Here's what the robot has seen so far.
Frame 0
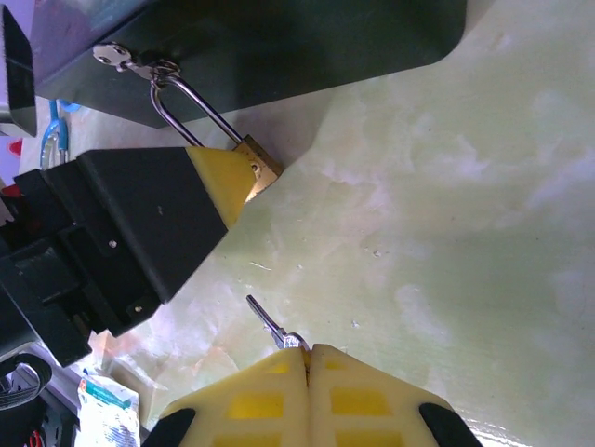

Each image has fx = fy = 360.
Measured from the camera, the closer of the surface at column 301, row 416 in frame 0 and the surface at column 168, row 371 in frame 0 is the surface at column 301, row 416 in frame 0.
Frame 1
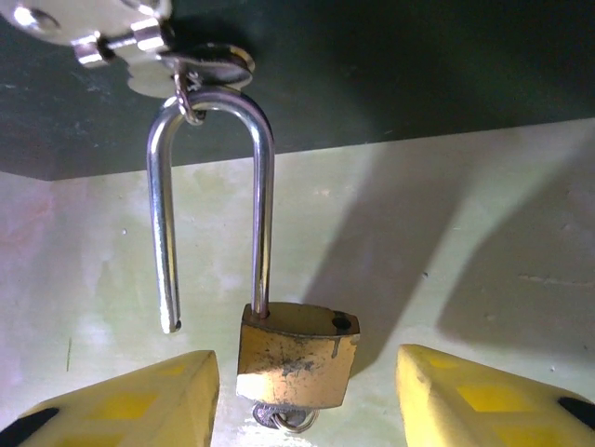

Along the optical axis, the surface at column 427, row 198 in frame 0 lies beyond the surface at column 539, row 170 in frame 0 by 2.3 centimetres.
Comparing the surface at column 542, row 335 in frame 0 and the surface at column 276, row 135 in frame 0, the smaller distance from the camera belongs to the surface at column 542, row 335 in frame 0.
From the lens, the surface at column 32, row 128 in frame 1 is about 9.5 centimetres away.
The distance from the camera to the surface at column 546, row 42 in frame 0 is 11.6 centimetres.
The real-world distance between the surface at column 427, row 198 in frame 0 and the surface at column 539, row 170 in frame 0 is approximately 3.7 centimetres.
